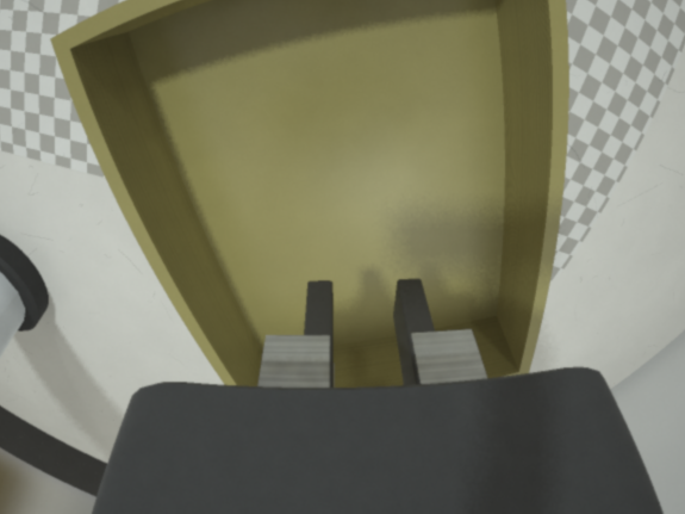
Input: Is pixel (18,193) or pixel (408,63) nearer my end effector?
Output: Pixel (408,63).
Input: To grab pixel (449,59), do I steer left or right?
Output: Right.
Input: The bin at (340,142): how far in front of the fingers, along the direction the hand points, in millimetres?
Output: Approximately 74 mm.
